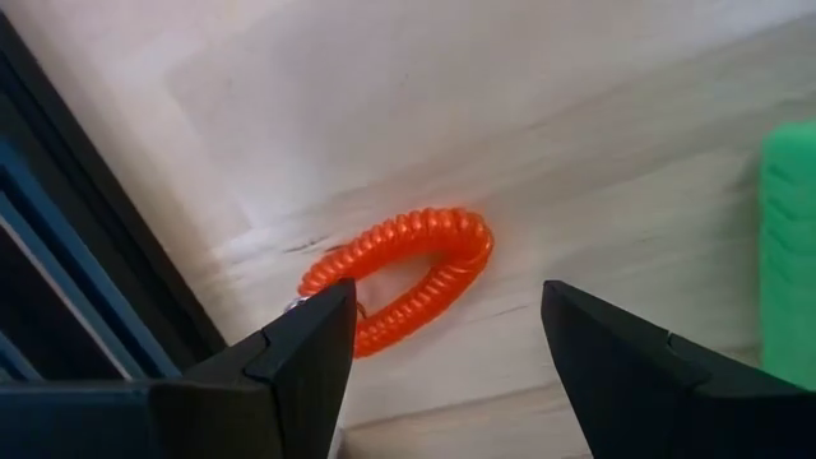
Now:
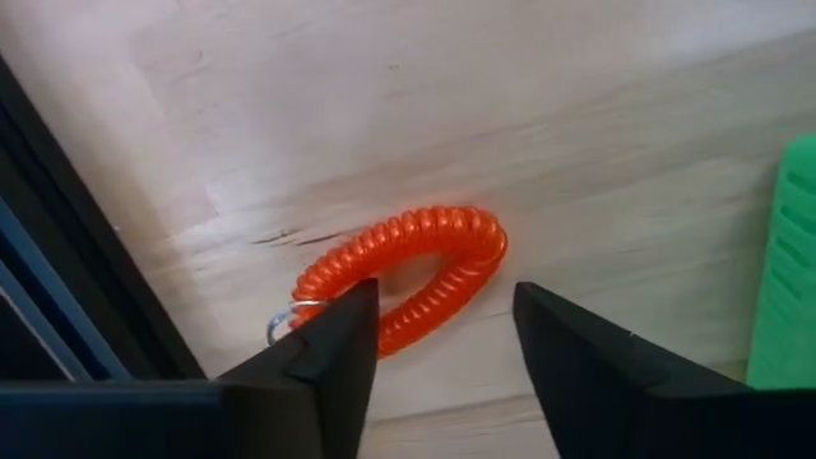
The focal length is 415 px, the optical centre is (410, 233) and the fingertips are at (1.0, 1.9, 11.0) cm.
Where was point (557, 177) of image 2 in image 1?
[556, 177]
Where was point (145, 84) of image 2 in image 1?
[182, 114]
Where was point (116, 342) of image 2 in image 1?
[168, 347]
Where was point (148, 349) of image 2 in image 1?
[197, 353]
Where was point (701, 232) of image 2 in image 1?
[693, 224]
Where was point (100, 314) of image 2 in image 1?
[154, 322]
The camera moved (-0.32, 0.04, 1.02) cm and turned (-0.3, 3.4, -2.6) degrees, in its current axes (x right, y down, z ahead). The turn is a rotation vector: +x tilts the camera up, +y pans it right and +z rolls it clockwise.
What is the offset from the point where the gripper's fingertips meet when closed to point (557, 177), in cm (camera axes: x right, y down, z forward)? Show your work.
Same point in image 1: (556, 177)
Lens distortion: small
With the camera's turn undone = (556, 177) rotated by (0.3, -3.4, 2.6) degrees = (531, 182)
Parallax in x = 531 − 557 = -26 px
Pixels from centre = 531 − 410 = 121 px
Depth = (focal length × move right − pixels from centre × move ahead) ÷ parallax = (415 × (-0.32) − 121 × 1.02) ÷ (-26) = (-132.8 − 123.42) ÷ (-26) = -256.22 ÷ (-26) = 9.9 cm
Right of the camera = (x − centre x) × depth ÷ focal length = (557 − 410) × 9.9 ÷ 415 = 3.5 cm
Down from the camera = (y − centre y) × depth ÷ focal length = (177 − 233) × 9.9 ÷ 415 = -1.3 cm
Offset = (right, down, depth) − fingertips = (3.5, -1.3, 9.9) − (1.0, 1.9, 11.0) = (2.5, -3.2, -1.1) cm
Between the fingers? no
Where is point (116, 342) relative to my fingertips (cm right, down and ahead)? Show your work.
Same point in image 1: (168, 347)
Lens distortion: small
With the camera's turn undone = (168, 347) rotated by (0.3, -3.4, 2.6) degrees = (129, 337)
Parallax in x = 129 − 116 = 13 px
Pixels from centre = 129 − 410 = -281 px
Depth = (focal length × move right − pixels from centre × move ahead) ÷ parallax = (415 × (-0.32) − (-281) × 1.02) ÷ 13 = (-132.8 − (-286.62)) ÷ 13 = 153.82 ÷ 13 = 11.8 cm
Right of the camera ≈ -8.5 cm
Down from the camera ≈ 3.2 cm
Offset = (right, down, depth) − fingertips = (-8.5, 3.2, 11.8) − (1.0, 1.9, 11.0) = (-9.5, 1.3, 0.8) cm
Between the fingers? no
